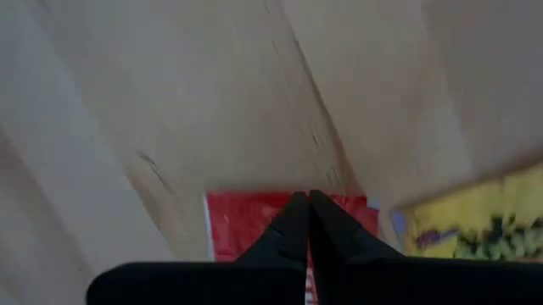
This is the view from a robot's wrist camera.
The Euclidean distance from the yellow packet located at column 462, row 215 to the red candy packet located at column 254, row 222 measures 8.9 cm.
The surface at column 280, row 223 and the surface at column 165, row 160 sit about 7.0 cm from each other.
From the lens, the surface at column 346, row 68 is about 11.0 cm away.
